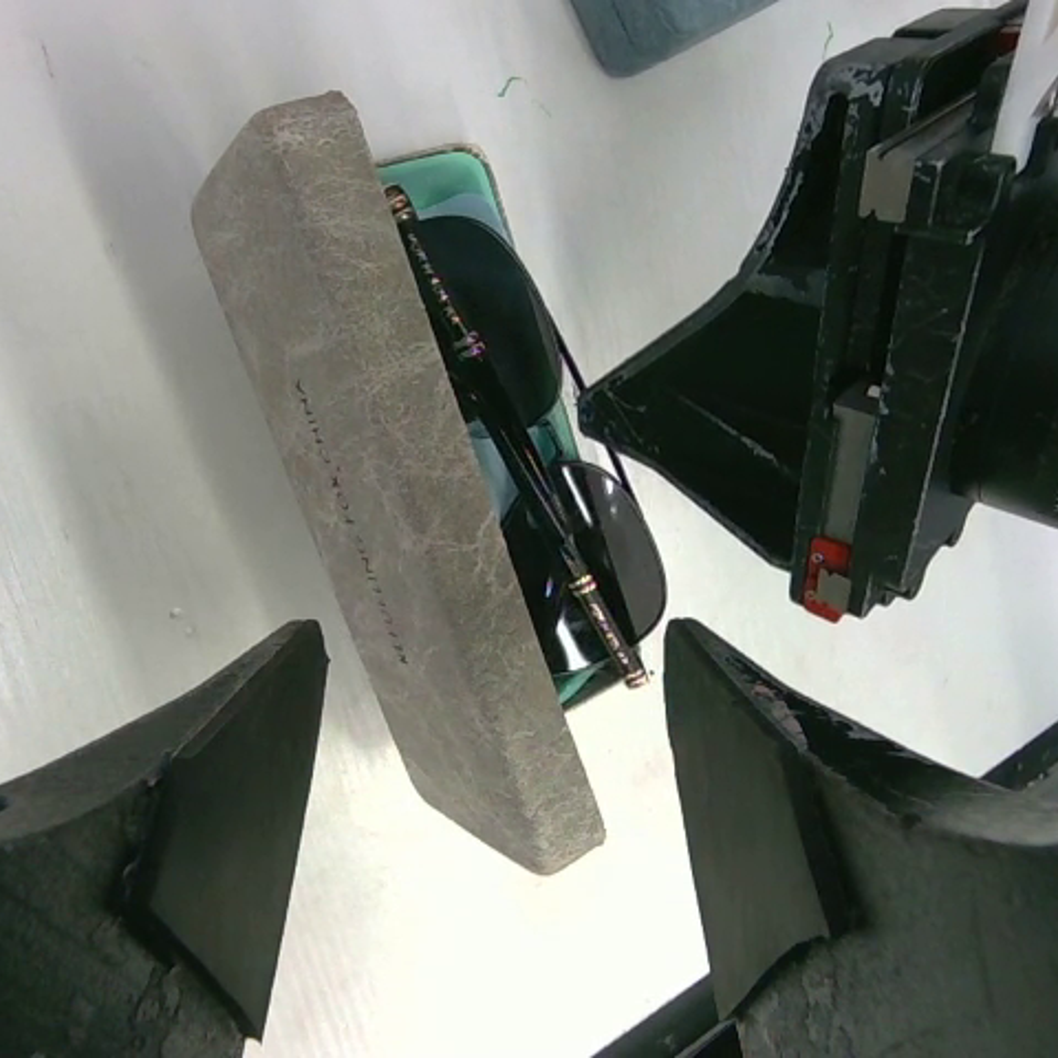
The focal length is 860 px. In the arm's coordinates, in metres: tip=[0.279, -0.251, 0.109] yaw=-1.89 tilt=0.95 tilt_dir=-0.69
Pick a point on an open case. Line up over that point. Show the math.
Open case: pixel (382, 508)
Going straight down, the gripper lands at: (441, 624)
Offset right in the picture ≈ -0.010 m
Offset up in the picture ≈ 0.023 m
Picture right, in the arm's axes = (cos(yaw), sin(yaw)) = (cos(-1.89), sin(-1.89)) = (-0.314, -0.949)
Picture up, in the arm's axes = (-sin(yaw), cos(yaw)) = (0.949, -0.314)
Move = offset right * picture right + offset up * picture up = -0.010 * (-0.314, -0.949) + 0.023 * (0.949, -0.314) = (0.025, 0.002) m
New position = tip + move = (0.279, -0.251) + (0.025, 0.002) = (0.304, -0.249) m
Distance to move = sqrt(0.025^2 + 0.002^2) = 0.025 m
Lined up already (within 0.02 m)? 0.025 >= 0.02, so no
